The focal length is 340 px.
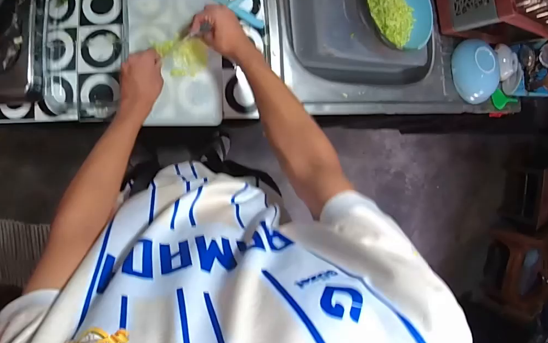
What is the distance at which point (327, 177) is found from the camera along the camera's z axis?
0.432 metres

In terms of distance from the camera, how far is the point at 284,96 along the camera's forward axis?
495 millimetres

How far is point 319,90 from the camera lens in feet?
2.451

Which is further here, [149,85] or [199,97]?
[199,97]

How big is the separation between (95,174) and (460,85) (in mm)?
997

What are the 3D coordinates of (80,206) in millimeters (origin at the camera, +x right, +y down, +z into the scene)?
(-234, 50, 366)

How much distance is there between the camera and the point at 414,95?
0.848 metres

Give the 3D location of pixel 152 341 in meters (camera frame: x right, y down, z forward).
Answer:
(-0.081, 0.132, 0.221)

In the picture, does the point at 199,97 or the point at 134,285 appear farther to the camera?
the point at 199,97

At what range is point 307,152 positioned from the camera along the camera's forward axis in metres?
0.457

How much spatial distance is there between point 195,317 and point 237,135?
1.251 m

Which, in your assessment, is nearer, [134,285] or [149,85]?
[134,285]

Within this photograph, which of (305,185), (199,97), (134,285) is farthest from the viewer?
(199,97)

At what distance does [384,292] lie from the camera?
259mm

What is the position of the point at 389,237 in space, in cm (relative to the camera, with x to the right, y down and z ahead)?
(12.3, 6.9, 33.3)

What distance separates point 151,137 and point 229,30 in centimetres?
116.1

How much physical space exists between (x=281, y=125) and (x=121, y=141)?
0.235 m

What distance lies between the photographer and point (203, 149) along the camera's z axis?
5.087 feet

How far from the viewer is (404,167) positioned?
1.939m

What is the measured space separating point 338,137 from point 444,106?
0.834m

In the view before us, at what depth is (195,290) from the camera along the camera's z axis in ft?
0.945

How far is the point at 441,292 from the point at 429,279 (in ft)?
0.058

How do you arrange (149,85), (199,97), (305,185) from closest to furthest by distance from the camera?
(305,185)
(149,85)
(199,97)
